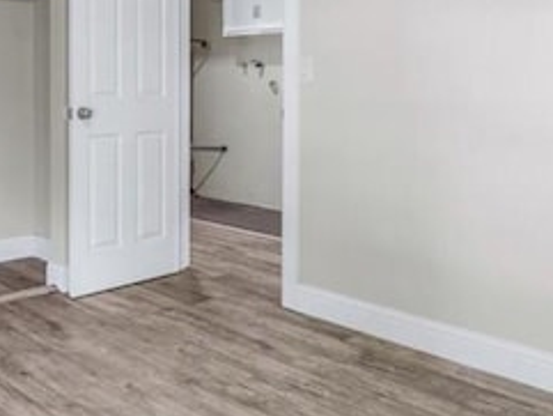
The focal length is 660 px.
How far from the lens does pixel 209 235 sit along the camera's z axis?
521 cm

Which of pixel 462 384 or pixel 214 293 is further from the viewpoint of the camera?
pixel 214 293

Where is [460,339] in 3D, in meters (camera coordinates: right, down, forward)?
(0.70, 0.51, 3.14)

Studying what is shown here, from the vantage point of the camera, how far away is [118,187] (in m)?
3.63

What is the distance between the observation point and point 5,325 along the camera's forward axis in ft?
9.98

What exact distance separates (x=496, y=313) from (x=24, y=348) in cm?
195

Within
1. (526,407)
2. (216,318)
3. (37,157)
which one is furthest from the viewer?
(37,157)

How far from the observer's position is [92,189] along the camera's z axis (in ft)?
11.4

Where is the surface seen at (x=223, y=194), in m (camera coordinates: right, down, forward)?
(-0.57, -0.15, 6.71)

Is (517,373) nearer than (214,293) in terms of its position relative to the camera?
Yes

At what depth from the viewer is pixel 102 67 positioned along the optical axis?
3.44 meters

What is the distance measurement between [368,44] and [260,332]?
1.43m

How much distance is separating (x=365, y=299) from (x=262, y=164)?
316cm

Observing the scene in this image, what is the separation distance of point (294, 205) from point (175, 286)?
87 cm

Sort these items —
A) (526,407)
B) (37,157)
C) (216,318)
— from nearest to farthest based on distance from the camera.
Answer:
(526,407) → (216,318) → (37,157)

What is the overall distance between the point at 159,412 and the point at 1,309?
1.28 metres

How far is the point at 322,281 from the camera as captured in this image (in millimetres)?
3512

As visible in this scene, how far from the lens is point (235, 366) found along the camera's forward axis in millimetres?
2883

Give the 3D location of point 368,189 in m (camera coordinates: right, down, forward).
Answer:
(0.39, -0.10, 3.31)

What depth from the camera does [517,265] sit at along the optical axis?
117 inches

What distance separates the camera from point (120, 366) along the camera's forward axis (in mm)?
2753

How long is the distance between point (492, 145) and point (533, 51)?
398mm
